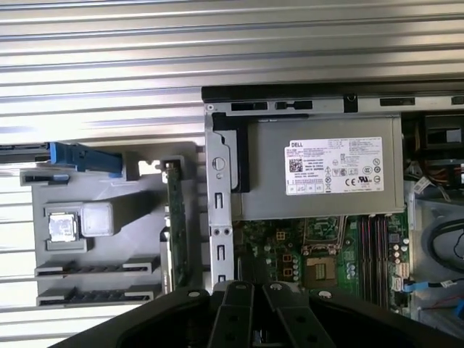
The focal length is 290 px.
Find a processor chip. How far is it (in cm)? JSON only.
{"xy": [61, 227], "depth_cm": 35.8}
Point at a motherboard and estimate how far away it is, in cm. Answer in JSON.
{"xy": [268, 247], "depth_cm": 36.2}
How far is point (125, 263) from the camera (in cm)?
35.3
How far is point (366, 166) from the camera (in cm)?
22.4
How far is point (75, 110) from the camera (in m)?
0.38
